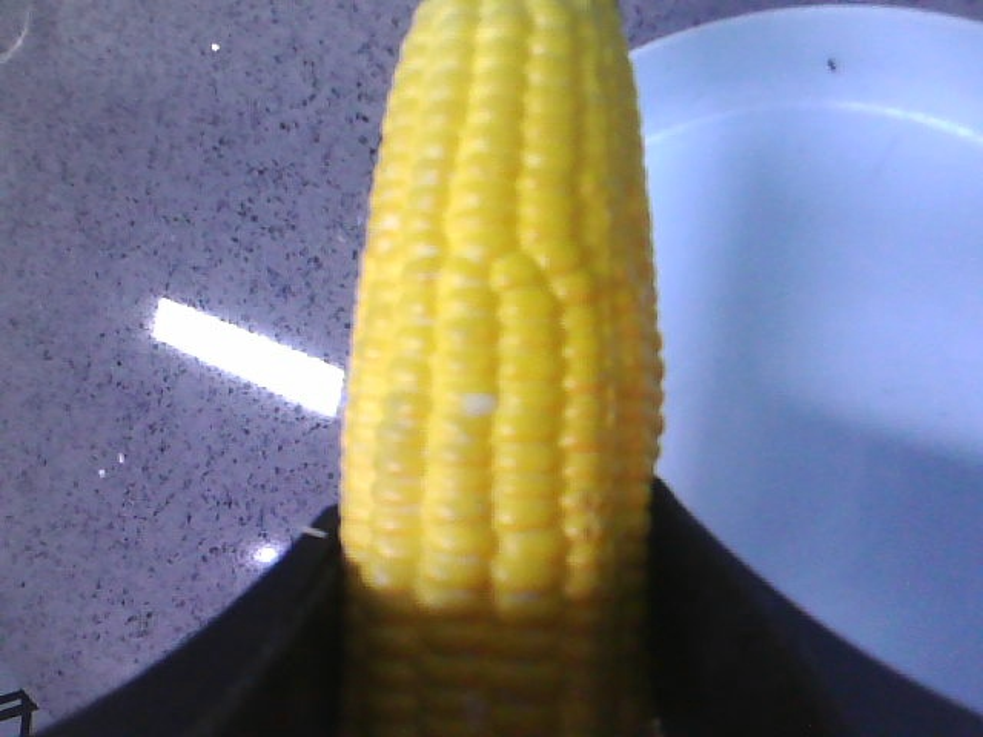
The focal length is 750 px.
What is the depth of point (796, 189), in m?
0.169
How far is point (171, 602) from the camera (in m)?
0.263
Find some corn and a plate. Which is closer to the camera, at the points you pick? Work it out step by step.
Corn: pixel (503, 421), depth ≈ 8.7 cm
Plate: pixel (814, 134), depth ≈ 16.7 cm
Depths: 8.7 < 16.7
Answer: corn
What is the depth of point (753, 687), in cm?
7.4
